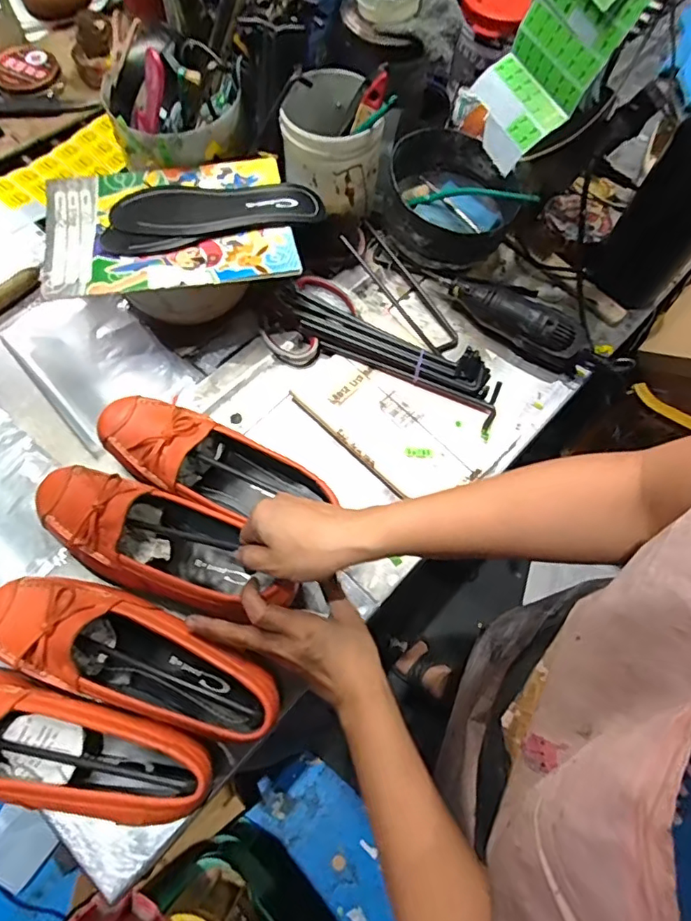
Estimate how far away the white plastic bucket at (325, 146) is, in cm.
61.5
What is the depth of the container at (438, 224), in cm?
64.5
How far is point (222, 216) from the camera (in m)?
0.556
